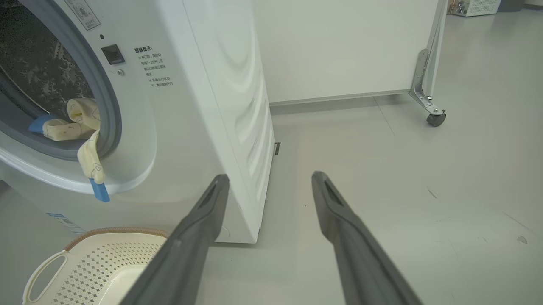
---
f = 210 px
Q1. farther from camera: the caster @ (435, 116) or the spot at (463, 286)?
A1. caster @ (435, 116)

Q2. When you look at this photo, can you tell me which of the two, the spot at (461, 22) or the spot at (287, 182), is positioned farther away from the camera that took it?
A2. spot at (461, 22)

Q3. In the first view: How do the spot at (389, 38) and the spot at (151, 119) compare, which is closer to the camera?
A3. spot at (151, 119)

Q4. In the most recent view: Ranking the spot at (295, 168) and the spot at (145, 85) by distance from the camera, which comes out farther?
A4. spot at (295, 168)

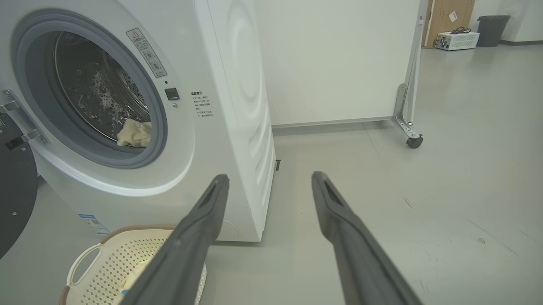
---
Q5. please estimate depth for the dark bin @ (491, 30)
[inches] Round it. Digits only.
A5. 75

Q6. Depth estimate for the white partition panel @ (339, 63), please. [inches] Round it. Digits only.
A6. 34

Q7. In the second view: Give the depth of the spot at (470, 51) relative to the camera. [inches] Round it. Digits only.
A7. 72

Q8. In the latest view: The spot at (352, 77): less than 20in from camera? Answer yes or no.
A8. no

